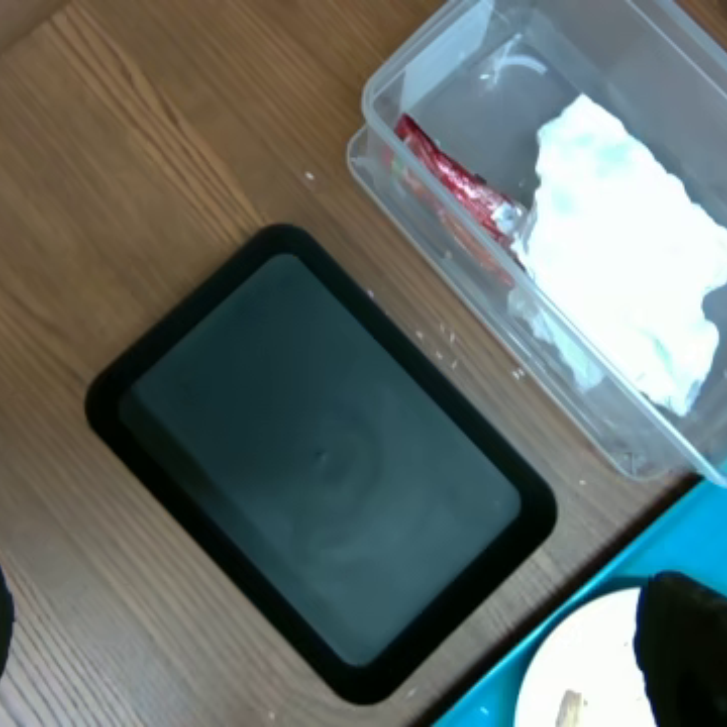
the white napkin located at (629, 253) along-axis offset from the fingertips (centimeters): 36.5
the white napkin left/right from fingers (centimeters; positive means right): +20.5
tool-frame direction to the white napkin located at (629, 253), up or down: down
